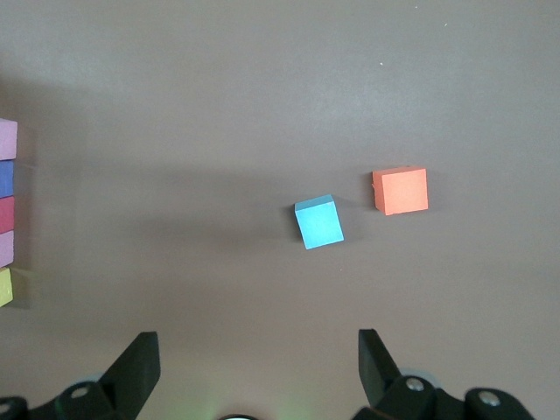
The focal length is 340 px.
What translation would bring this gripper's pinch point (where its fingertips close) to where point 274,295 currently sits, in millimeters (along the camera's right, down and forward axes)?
(-3, 84, 417)

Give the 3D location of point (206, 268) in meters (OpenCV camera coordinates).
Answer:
(-0.129, 0.097, 0.575)

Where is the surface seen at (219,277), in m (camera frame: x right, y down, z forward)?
(-0.107, 0.113, 0.578)

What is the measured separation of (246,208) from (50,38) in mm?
391

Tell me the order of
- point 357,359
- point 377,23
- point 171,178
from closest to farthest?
1. point 377,23
2. point 171,178
3. point 357,359

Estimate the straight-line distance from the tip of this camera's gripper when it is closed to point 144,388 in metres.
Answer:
0.05

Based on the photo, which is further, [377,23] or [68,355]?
[68,355]

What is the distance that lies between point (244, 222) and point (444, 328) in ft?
1.27

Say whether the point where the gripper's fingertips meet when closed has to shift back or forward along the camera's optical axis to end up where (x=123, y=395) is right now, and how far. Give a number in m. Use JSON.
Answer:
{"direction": "back", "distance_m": 0.048}

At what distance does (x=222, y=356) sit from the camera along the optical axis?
0.61m

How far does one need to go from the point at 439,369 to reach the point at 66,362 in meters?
0.69

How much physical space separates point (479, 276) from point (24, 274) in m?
0.78

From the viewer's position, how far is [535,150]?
50.6 centimetres

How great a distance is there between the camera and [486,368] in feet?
1.94

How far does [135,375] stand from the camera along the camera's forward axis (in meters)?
0.12

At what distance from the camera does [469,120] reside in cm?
50.1

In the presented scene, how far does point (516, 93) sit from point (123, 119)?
1.944 ft

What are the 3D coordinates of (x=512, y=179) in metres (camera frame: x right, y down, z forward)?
(0.355, -0.049, 0.517)

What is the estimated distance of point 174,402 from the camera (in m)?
0.64

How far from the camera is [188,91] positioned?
51.3 centimetres

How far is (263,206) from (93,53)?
34.7 centimetres

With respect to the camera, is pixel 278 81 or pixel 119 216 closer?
pixel 278 81

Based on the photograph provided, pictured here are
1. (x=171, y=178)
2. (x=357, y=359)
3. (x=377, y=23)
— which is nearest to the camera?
(x=377, y=23)

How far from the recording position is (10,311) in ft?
2.02

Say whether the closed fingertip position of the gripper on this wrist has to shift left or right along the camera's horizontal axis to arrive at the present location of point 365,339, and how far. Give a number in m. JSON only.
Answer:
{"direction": "right", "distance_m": 0.045}

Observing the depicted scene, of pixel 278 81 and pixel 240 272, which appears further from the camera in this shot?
pixel 240 272

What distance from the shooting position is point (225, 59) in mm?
500
